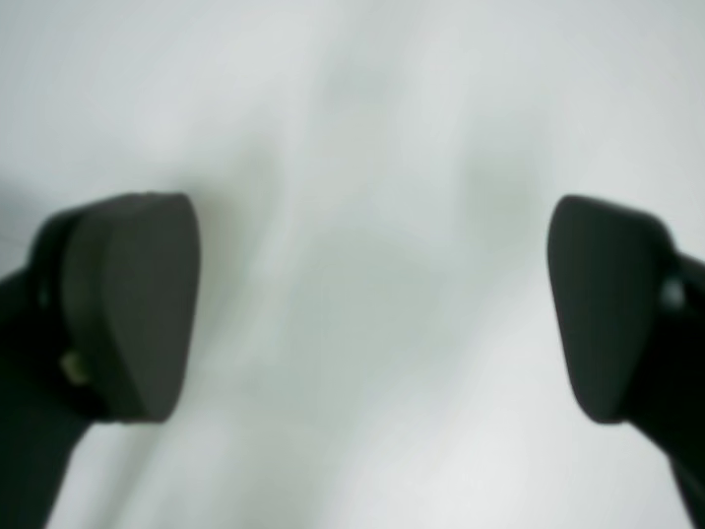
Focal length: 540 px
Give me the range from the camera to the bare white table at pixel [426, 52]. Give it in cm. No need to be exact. 32
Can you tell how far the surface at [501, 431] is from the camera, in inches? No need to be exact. 11
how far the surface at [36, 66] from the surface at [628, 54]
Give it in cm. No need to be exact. 35
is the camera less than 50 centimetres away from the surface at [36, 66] yes
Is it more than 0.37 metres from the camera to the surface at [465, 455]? no
